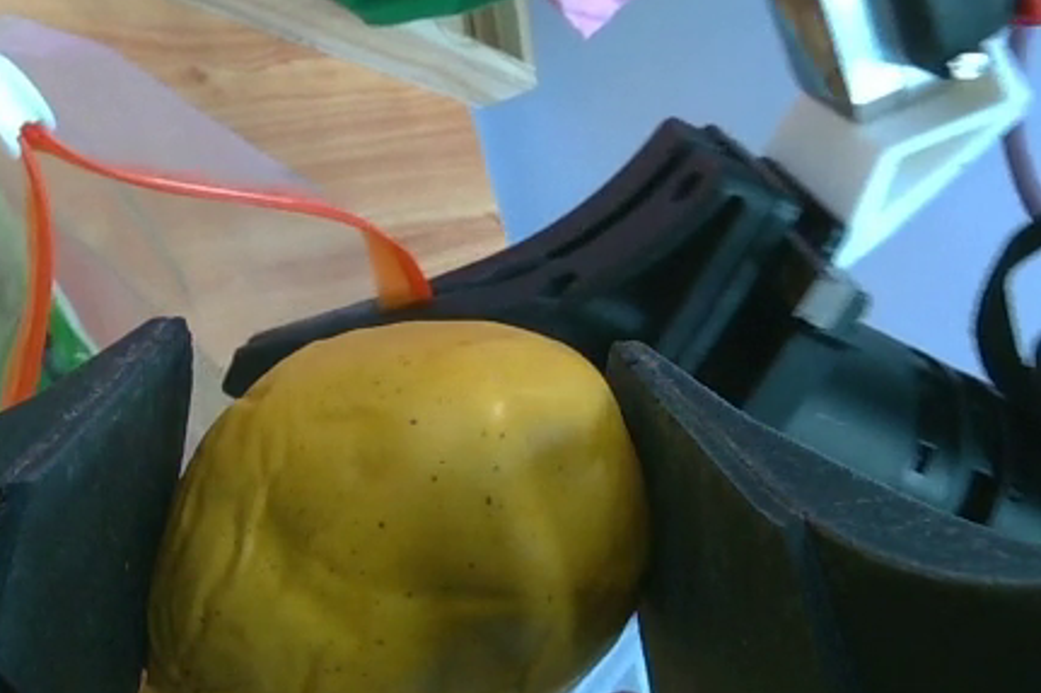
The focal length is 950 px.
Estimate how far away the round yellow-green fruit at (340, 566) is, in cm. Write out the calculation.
Actual size ≈ 5.9 cm
Edge pixels: (158, 566), (643, 566)
Apparent size = 643 - 158 = 485 px
Depth = focal length * actual size / apparent size = 950 * 5.9 / 485 = 11.6 cm
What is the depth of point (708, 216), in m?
0.185
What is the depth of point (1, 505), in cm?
7.9
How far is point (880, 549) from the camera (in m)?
0.069
